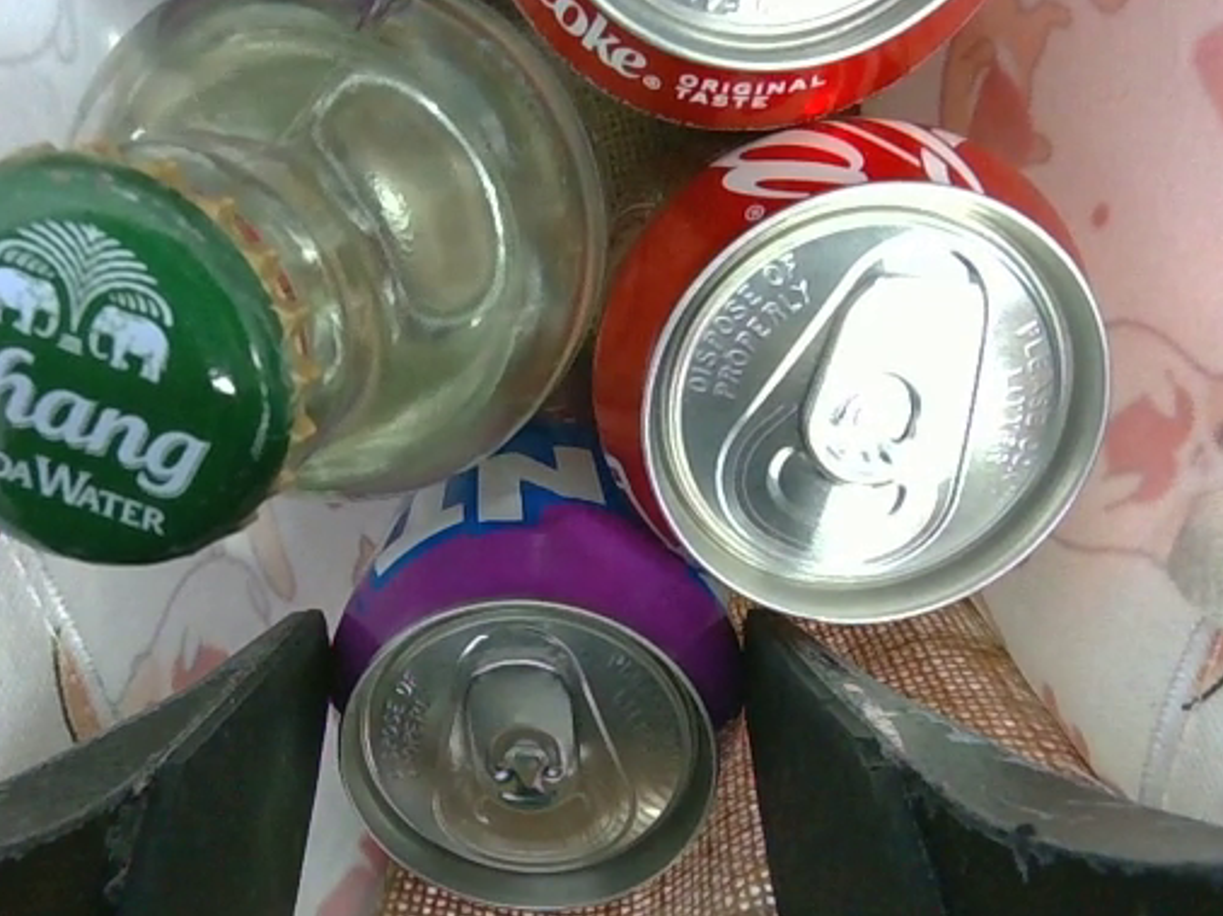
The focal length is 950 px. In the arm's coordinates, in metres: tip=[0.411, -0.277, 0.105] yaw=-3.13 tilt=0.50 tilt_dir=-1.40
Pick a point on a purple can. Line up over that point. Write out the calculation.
Purple can: pixel (530, 762)
Where the gripper would land: (533, 620)
Offset right in the image: about 0.003 m
Offset up in the image: about -0.005 m
Image right, in the arm's axes = (cos(yaw), sin(yaw)) = (cos(-3.13), sin(-3.13)) = (-1.000, -0.012)
Image up, in the arm's axes = (-sin(yaw), cos(yaw)) = (0.012, -1.000)
Move = offset right * image right + offset up * image up = 0.003 * (-1.000, -0.012) + (-0.005) * (0.012, -1.000) = (-0.003, 0.005) m
Target = tip + move = (0.411, -0.277) + (-0.003, 0.005) = (0.408, -0.272) m
Distance to move = sqrt((-0.003)^2 + 0.005^2) = 0.006 m
Lined up already (within 0.02 m)? 0.006 < 0.02, so yes
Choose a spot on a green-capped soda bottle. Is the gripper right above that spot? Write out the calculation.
Green-capped soda bottle: pixel (88, 356)
Where the gripper would land: (533, 620)
Offset right in the image: about -0.029 m
Offset up in the image: about 0.056 m
Image right, in the arm's axes = (cos(yaw), sin(yaw)) = (cos(-3.13), sin(-3.13)) = (-1.000, -0.012)
Image up, in the arm's axes = (-sin(yaw), cos(yaw)) = (0.012, -1.000)
Move = offset right * image right + offset up * image up = -0.029 * (-1.000, -0.012) + 0.056 * (0.012, -1.000) = (0.030, -0.056) m
Target = tip + move = (0.411, -0.277) + (0.030, -0.056) = (0.441, -0.333) m
Distance to move = sqrt(0.030^2 + (-0.056)^2) = 0.064 m
Lined up (within 0.02 m)? 0.064 >= 0.02, so no
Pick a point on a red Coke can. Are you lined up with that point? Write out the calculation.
Red Coke can: pixel (873, 404)
Where the gripper would land: (533, 620)
Offset right in the image: about 0.043 m
Offset up in the image: about 0.044 m
Image right, in the arm's axes = (cos(yaw), sin(yaw)) = (cos(-3.13), sin(-3.13)) = (-1.000, -0.012)
Image up, in the arm's axes = (-sin(yaw), cos(yaw)) = (0.012, -1.000)
Move = offset right * image right + offset up * image up = 0.043 * (-1.000, -0.012) + 0.044 * (0.012, -1.000) = (-0.042, -0.045) m
Target = tip + move = (0.411, -0.277) + (-0.042, -0.045) = (0.369, -0.322) m
Distance to move = sqrt((-0.042)^2 + (-0.045)^2) = 0.062 m
Lined up (within 0.02 m)? 0.062 >= 0.02, so no
